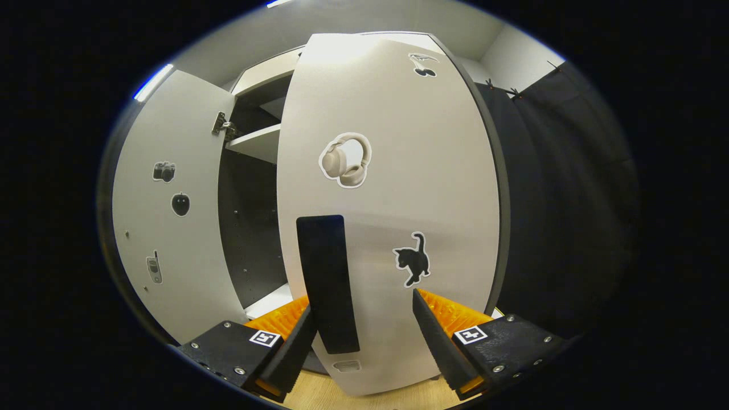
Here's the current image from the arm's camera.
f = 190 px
- How far away does the spot at (274, 196) sit from the point where this was shot?
[a] 0.899 m [b] 0.537 m
- b
- How far away does the spot at (482, 232) sit from the point where this was shot?
[a] 0.186 m [b] 0.305 m
- a
- How far away does the spot at (254, 173) sit from the point where this was shot?
[a] 3.841 m [b] 1.860 m [c] 0.901 m [d] 0.436 m
- d
- How far away does the spot at (387, 149) sit from the point where this was shot?
[a] 0.092 m [b] 0.185 m [c] 0.372 m
- b
- How far away does the spot at (515, 259) sit from the point where this was shot?
[a] 1.323 m [b] 0.540 m [c] 2.071 m [d] 0.846 m
- b
